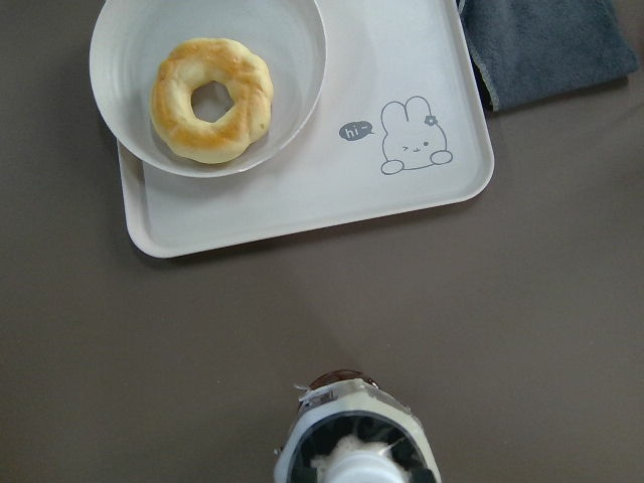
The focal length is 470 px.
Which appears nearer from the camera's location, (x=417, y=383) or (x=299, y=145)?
(x=417, y=383)

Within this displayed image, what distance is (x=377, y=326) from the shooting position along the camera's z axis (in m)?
0.37

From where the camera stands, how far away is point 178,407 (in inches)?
14.85

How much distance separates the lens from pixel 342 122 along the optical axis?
1.303ft

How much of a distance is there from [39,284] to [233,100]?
230 mm

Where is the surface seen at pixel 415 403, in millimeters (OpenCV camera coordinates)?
(72, 127, 363)

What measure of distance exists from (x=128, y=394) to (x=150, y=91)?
10.22 inches

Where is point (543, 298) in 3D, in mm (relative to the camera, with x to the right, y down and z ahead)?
(174, 46, 366)

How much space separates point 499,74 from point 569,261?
0.524 ft

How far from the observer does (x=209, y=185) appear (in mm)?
399

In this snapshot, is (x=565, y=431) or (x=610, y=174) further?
(x=610, y=174)

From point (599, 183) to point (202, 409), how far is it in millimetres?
368

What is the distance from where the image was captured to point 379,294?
1.236 ft

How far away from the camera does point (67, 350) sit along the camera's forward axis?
1.282 ft

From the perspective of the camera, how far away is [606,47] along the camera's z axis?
1.238 feet

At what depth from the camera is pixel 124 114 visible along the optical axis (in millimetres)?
398

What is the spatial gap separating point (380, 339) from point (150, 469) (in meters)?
0.21

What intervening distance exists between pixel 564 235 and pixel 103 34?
1.361 ft

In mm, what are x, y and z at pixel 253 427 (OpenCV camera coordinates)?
(-56, 149, 370)

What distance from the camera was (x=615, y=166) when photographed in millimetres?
376

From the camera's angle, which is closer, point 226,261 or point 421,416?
point 421,416
